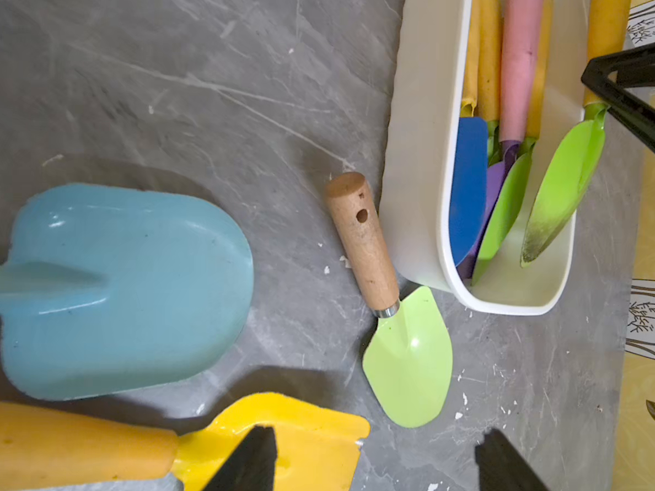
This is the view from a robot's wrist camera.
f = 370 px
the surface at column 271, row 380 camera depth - 20 centimeters
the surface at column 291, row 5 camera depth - 20 centimeters
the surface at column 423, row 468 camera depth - 27 centimeters
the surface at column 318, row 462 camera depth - 20 centimeters
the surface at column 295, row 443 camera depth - 20 centimeters
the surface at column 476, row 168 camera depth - 22 centimeters
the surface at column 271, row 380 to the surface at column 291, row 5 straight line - 19 centimeters
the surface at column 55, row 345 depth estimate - 15 centimeters
